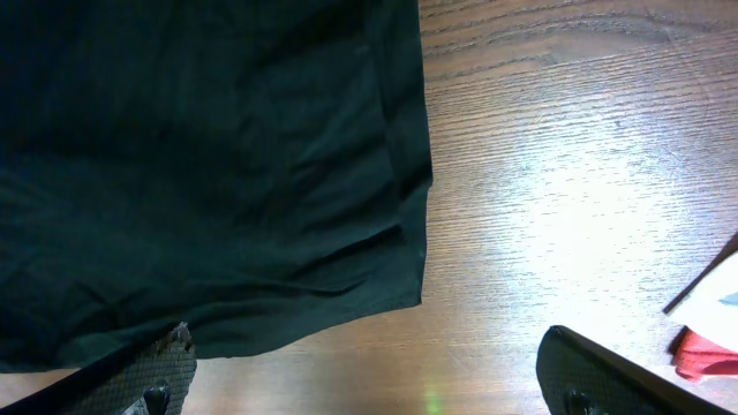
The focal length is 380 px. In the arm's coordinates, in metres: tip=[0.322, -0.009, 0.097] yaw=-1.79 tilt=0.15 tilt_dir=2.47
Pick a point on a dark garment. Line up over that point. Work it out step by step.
Dark garment: at (216, 151)
Going straight down, the gripper lands at: (380, 166)
Gap right in the image ≈ -0.084 m
Gap up in the image ≈ 0.003 m
Image right, in the arm's axes = (cos(yaw), sin(yaw)) = (cos(-1.79), sin(-1.79)) = (-0.217, -0.976)
Image up, in the arm's axes = (-sin(yaw), cos(yaw)) = (0.976, -0.217)
Move = gap right × image right + gap up × image up = -0.084 × (-0.217, -0.976) + 0.003 × (0.976, -0.217) = (0.021, 0.081) m
Target = tip + move = (0.322, -0.009) + (0.021, 0.081) = (0.343, 0.072) m
Distance to move = √(0.021² + 0.081²) = 0.084 m
Lined up before moving (within 0.02 m)? 0.084 ≥ 0.02, so no
